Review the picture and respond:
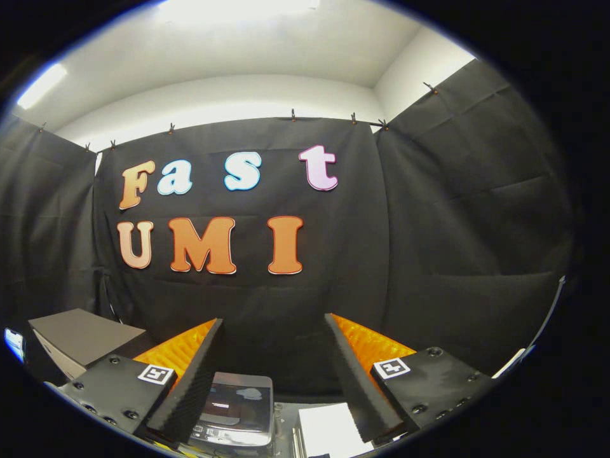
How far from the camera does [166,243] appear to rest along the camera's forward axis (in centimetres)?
91.3

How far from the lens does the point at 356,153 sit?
3.606 feet

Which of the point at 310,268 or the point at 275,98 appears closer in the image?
the point at 310,268

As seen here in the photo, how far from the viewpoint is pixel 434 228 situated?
831mm

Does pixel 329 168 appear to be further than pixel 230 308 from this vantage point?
Yes

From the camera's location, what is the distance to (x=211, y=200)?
96.9 centimetres

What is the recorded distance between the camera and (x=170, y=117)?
1.061 metres

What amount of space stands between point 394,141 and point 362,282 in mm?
956

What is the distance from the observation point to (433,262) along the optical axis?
2.678 feet

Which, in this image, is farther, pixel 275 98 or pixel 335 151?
pixel 275 98

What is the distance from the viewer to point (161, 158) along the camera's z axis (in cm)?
95.8

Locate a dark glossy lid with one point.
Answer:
(236, 407)

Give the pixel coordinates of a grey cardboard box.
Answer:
(79, 337)

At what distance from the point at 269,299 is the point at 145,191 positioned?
3.326 feet

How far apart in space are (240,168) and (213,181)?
0.535 feet

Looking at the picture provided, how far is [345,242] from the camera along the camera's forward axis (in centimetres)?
103.0

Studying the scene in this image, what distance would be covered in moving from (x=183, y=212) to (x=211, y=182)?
0.786 feet

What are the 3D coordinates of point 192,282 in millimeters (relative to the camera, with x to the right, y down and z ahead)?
(-577, 324, 915)

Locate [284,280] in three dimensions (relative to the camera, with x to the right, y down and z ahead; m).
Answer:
(-0.093, 0.291, 0.973)
